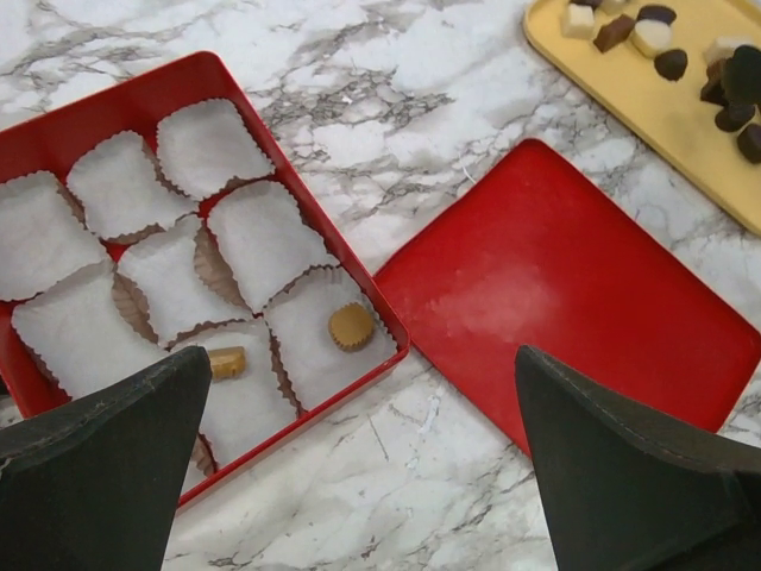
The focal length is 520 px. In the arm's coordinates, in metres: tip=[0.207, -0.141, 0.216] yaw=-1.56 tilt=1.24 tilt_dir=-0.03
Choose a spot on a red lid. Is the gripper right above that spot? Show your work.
Red lid: pixel (536, 270)
Where the gripper would land: (333, 431)
Error right in the picture ≈ 0.150 m
Error up in the picture ≈ 0.119 m
Picture right, in the arm's axes = (cos(yaw), sin(yaw)) = (cos(-1.56), sin(-1.56)) = (0.011, -1.000)
Picture up, in the arm's axes = (-sin(yaw), cos(yaw)) = (1.000, 0.011)
Move = error right × picture right + error up × picture up = 0.150 × (0.011, -1.000) + 0.119 × (1.000, 0.011) = (0.121, -0.149) m
Target = tip + move = (0.207, -0.141) + (0.121, -0.149) = (0.328, -0.290) m
Length of the move = √(0.121² + (-0.149)²) = 0.192 m
Lined up (within 0.02 m)? 0.192 ≥ 0.02, so no
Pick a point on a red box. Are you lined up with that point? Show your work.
Red box: pixel (38, 145)
Where the gripper would land: (333, 431)
Error right in the picture ≈ -0.198 m
Error up in the picture ≈ 0.172 m
Picture right, in the arm's axes = (cos(yaw), sin(yaw)) = (cos(-1.56), sin(-1.56)) = (0.011, -1.000)
Picture up, in the arm's axes = (-sin(yaw), cos(yaw)) = (1.000, 0.011)
Move = error right × picture right + error up × picture up = -0.198 × (0.011, -1.000) + 0.172 × (1.000, 0.011) = (0.170, 0.200) m
Target = tip + move = (0.207, -0.141) + (0.170, 0.200) = (0.377, 0.059) m
Length of the move = √(0.170² + 0.200²) = 0.262 m
Lined up (within 0.02 m)? 0.262 ≥ 0.02, so no
